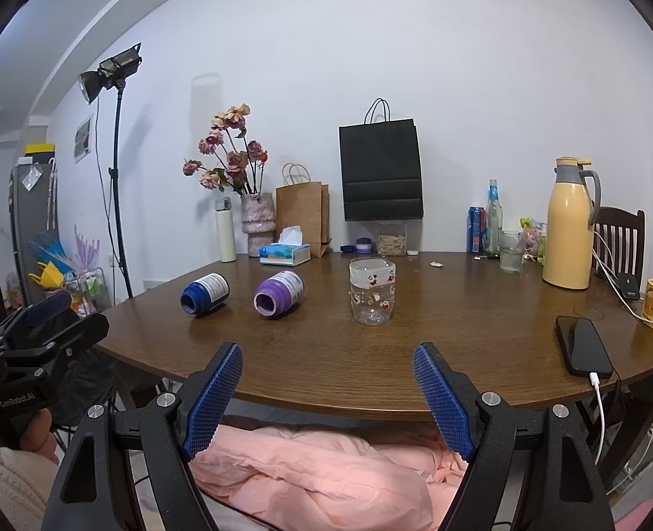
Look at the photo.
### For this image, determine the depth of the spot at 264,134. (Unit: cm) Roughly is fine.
98 cm

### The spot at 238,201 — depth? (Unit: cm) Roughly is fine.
103 cm

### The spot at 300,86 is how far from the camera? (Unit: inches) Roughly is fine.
35 in

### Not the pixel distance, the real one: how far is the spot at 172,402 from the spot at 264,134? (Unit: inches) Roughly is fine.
43 in

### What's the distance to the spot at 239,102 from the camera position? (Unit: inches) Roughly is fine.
38 in

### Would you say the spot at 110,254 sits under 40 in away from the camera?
no

